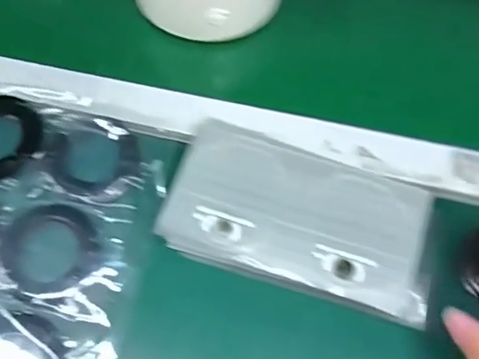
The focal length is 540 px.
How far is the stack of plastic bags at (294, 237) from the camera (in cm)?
39.6
